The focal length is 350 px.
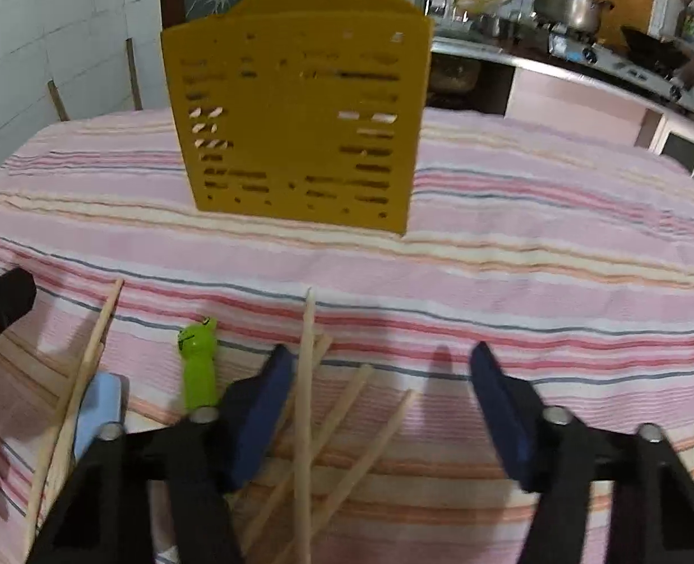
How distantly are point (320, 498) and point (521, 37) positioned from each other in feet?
4.468

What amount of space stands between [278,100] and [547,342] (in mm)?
190

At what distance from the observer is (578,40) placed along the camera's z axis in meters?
0.689

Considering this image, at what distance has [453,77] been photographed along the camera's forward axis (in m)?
0.850

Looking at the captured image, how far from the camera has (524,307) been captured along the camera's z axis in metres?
0.168

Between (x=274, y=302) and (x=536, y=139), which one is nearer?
(x=274, y=302)

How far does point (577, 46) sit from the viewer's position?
0.667 meters

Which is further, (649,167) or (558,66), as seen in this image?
(558,66)

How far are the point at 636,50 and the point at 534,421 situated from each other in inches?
58.32

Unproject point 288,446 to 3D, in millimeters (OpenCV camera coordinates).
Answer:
(-25, 67, 128)

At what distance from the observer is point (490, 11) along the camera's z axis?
0.956 m

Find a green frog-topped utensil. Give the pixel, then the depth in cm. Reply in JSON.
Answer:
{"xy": [199, 365], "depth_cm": 13.5}

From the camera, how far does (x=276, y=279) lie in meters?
0.184

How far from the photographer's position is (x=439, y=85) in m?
0.877

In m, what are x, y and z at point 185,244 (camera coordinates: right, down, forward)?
(-0.105, -0.022, 0.204)

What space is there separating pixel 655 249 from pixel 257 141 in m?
0.305

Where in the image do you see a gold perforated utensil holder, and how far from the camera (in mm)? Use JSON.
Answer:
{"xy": [294, 113], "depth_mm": 168}

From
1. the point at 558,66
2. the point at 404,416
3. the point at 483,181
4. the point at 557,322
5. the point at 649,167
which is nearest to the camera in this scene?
the point at 404,416

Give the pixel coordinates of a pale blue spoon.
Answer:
(98,410)

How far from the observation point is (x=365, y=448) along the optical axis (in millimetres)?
127
